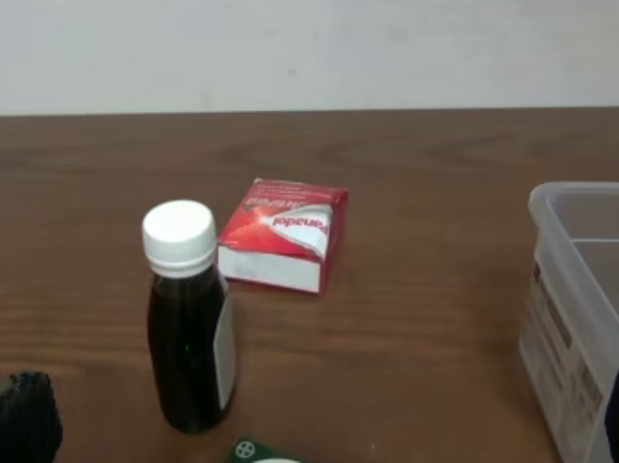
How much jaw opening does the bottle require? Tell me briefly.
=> The bottle has a width of 3.7cm.
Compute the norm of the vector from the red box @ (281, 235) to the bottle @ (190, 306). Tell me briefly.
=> The distance from the red box @ (281, 235) to the bottle @ (190, 306) is 12.5cm.
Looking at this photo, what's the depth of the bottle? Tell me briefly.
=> The bottle appears at a camera distance of 24.9cm.
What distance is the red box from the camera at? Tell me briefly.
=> The z-distance from the camera to the red box is 36.7cm.
